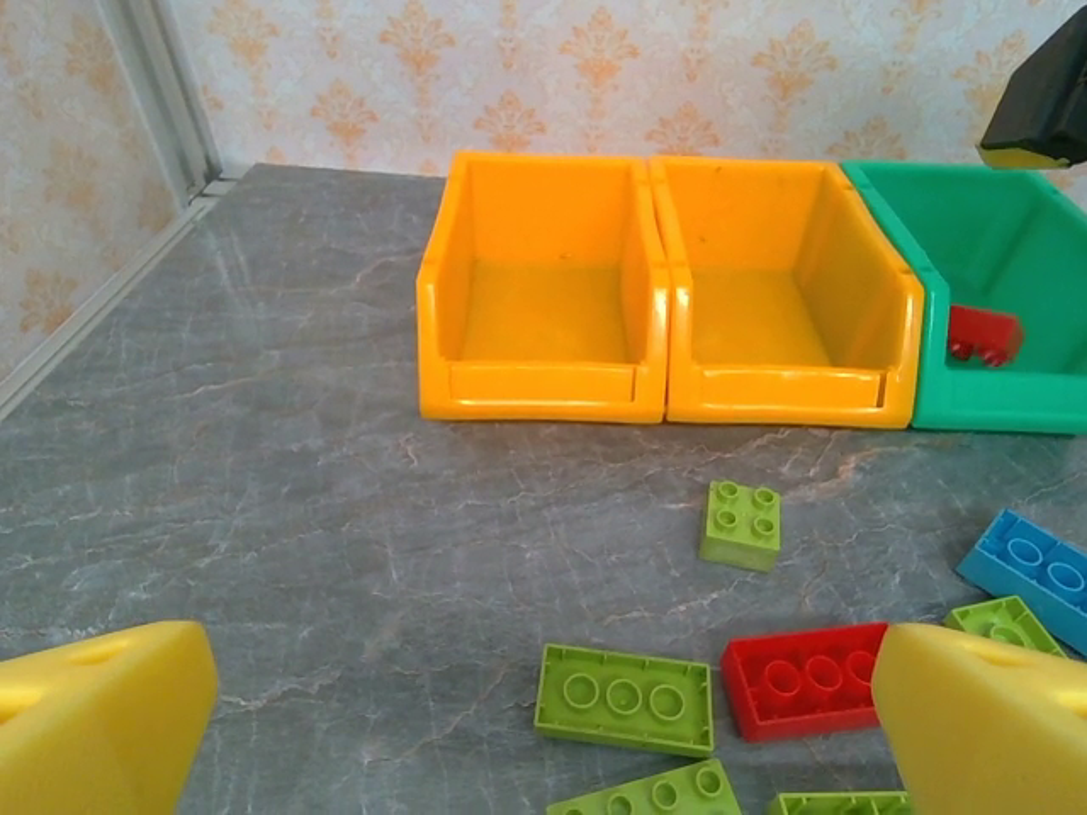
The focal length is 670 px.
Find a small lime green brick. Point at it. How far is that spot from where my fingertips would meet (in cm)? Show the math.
Where the fingertips would meet: at (543, 656), depth ~ 9.4 cm
Small lime green brick: at (741, 533), depth ~ 29.1 cm
Ahead = object depth - fingertip depth = 29.1 - 9.4 = 19.7 cm
Right of the fingertips ~ 8.9 cm
Down from the fingertips ~ 2.0 cm
Distance = sqrt(ahead**2 + right**2 + down**2) = sqrt(19.7**2 + 8.9**2 + 2.0**2) = 21.7 cm
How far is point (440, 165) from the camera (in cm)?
58.3
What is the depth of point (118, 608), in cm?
28.3
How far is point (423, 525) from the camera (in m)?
0.315
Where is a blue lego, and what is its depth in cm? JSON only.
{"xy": [1016, 559], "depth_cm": 27.9}
